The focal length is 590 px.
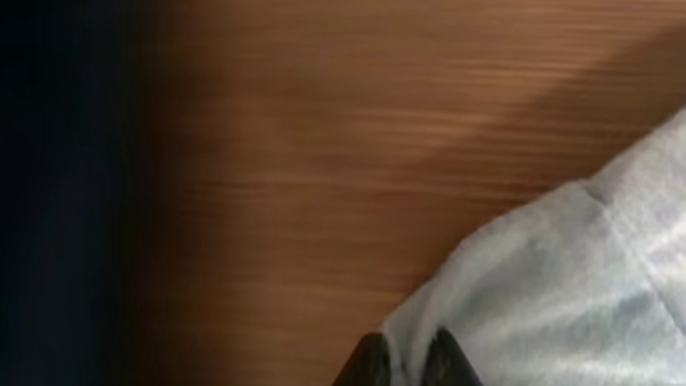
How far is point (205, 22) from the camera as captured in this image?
0.12 metres

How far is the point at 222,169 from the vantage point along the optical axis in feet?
0.38

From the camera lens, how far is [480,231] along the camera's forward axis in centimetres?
9.9

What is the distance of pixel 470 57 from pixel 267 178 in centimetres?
4.3

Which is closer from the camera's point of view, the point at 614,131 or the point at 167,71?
the point at 614,131

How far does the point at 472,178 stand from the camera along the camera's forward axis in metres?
0.10

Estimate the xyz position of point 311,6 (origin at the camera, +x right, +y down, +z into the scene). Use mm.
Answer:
(-6, -35, 111)

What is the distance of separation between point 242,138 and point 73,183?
32 millimetres

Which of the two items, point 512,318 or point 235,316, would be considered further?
point 235,316

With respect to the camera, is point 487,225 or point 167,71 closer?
point 487,225

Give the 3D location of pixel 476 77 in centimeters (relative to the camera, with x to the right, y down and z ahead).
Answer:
(2.4, -2.1, 10.2)

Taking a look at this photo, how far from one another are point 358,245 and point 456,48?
0.130 ft

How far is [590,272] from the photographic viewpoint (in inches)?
3.46

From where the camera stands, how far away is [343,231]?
4.20 inches

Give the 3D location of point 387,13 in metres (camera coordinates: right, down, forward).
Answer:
(0.008, -0.033, 0.107)

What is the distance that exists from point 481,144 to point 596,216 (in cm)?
2.3

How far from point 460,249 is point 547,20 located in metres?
0.04

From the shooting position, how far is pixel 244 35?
0.376ft

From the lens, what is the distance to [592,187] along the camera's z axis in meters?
0.09

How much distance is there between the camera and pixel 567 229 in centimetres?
9.0

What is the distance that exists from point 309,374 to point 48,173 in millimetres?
60
